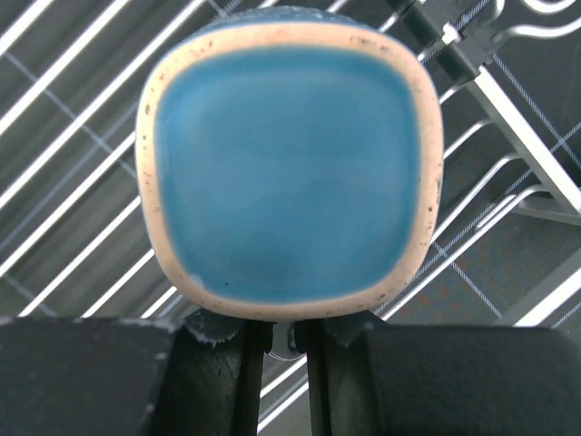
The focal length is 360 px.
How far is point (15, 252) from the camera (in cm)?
22.7
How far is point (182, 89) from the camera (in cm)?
6.1
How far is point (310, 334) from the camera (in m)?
0.067
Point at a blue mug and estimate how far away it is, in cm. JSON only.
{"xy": [289, 145], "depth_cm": 6.4}
